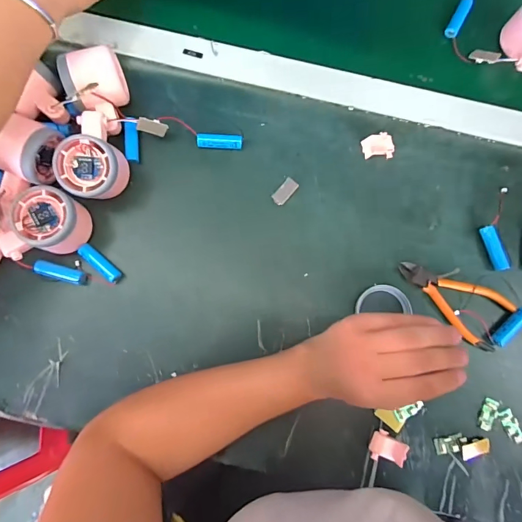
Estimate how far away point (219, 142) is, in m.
0.40
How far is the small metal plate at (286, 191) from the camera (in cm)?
41.0
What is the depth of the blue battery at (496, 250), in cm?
40.8
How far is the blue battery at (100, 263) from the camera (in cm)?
38.9
